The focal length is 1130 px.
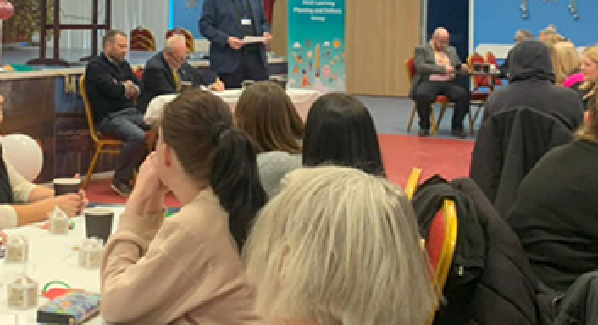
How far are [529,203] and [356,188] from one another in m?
1.98

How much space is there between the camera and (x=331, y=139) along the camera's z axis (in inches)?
142

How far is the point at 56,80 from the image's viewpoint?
8956 millimetres

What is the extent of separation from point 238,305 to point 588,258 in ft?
4.31

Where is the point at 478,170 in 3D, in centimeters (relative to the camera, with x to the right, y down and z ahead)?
(81, 4, 523)

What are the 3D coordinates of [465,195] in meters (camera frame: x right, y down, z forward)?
(0.41, 0.08, 2.84)

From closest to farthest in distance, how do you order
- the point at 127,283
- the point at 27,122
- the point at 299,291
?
the point at 299,291 < the point at 127,283 < the point at 27,122

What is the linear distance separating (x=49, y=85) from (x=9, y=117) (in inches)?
21.9

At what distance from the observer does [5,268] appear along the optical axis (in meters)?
2.99

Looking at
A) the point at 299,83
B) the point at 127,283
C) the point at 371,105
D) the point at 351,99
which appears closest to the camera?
the point at 127,283

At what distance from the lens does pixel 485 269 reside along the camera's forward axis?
2740 mm

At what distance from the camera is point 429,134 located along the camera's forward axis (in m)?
13.0

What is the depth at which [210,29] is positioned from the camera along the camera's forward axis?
382 inches

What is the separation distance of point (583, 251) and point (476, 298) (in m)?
0.84

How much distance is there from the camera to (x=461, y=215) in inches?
108

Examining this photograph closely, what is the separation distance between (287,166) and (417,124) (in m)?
10.6

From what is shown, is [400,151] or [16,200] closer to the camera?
[16,200]

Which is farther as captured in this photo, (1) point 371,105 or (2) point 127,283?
(1) point 371,105

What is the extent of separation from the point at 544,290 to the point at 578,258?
14.1 inches

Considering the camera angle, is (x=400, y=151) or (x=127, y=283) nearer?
(x=127, y=283)

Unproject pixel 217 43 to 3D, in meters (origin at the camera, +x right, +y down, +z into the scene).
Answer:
(-0.70, -1.02, 9.71)

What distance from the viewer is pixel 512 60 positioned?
5.47 m

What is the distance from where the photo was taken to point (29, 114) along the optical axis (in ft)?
28.5
